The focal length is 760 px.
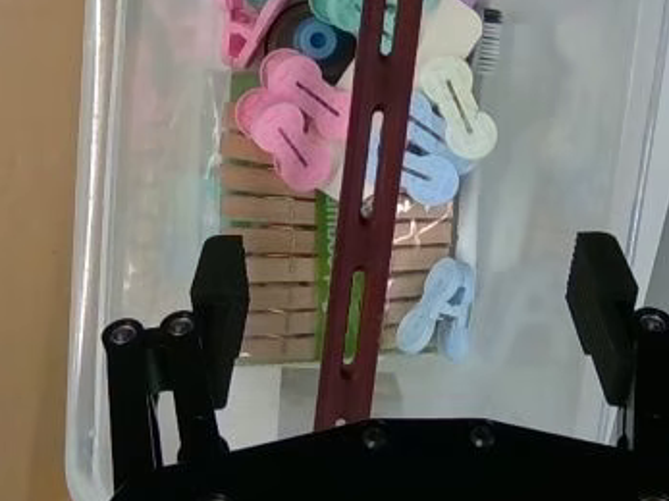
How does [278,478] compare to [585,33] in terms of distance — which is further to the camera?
[585,33]

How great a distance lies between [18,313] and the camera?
463 mm

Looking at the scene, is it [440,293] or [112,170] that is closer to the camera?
[112,170]

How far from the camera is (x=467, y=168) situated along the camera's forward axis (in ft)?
1.204

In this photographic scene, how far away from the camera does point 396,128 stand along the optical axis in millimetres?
233

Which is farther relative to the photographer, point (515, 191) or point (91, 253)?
point (515, 191)

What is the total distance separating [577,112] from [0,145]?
32.4 centimetres

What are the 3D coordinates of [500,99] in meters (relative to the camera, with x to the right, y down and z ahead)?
(0.088, -0.080, 0.393)

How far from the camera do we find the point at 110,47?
244 mm

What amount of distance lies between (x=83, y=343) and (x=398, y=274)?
7.27 inches

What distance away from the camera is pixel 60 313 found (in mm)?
463

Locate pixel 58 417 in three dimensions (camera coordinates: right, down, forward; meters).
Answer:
(-0.169, 0.101, 0.479)

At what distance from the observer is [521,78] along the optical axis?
387 millimetres

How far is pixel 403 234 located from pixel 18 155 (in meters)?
0.229

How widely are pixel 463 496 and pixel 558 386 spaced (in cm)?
31.8

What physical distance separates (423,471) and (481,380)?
0.320m

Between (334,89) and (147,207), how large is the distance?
11.5 centimetres

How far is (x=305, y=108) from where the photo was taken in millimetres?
352

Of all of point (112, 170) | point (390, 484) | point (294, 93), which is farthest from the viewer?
point (294, 93)

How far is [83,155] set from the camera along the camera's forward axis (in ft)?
0.826

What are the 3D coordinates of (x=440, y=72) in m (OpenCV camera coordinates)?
(0.052, -0.087, 0.361)

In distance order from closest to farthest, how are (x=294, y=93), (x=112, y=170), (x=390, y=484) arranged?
(x=390, y=484) → (x=112, y=170) → (x=294, y=93)

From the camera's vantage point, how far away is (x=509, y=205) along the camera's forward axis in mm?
409
